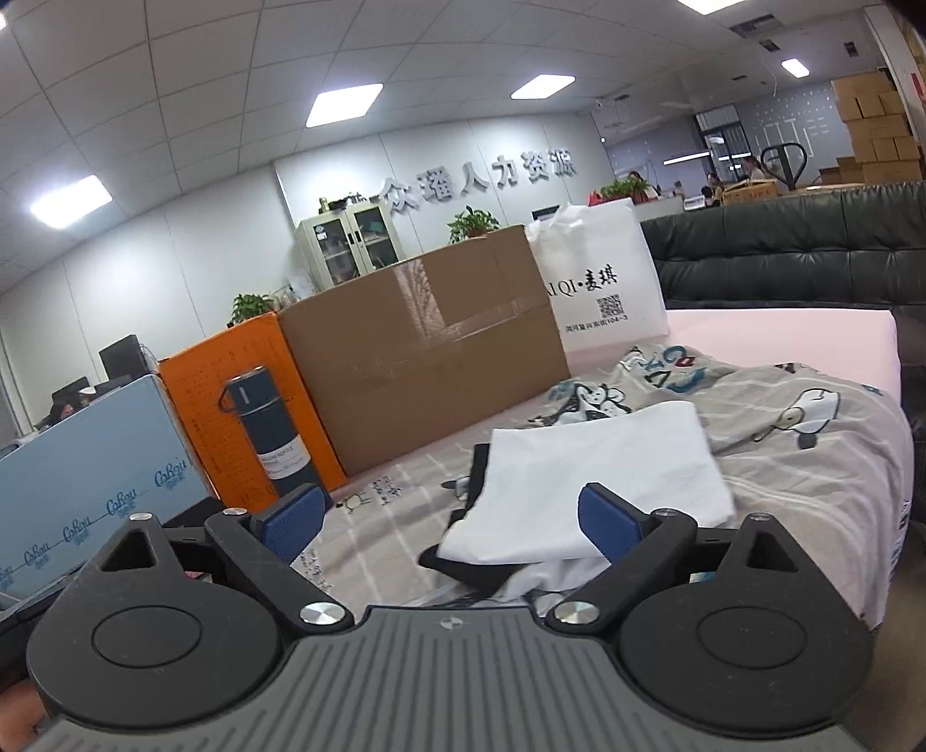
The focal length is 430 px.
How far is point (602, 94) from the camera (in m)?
4.450
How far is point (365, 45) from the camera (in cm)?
222.1
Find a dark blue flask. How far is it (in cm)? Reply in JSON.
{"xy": [268, 434], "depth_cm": 52.0}
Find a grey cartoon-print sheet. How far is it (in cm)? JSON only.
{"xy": [811, 428], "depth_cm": 28.1}
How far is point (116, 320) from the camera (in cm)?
310.8
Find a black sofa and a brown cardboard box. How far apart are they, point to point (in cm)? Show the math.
Black sofa: pixel (781, 260), depth ~ 120.6 cm
Brown cardboard box: pixel (422, 342), depth ~ 65.4 cm
Difference in the image plane ~ 133.2 cm
Depth difference = 120.6 - 65.4 = 55.2 cm
Total distance = sqrt(difference in the image plane**2 + depth difference**2) = sqrt(133.2**2 + 55.2**2) = 144.2 cm
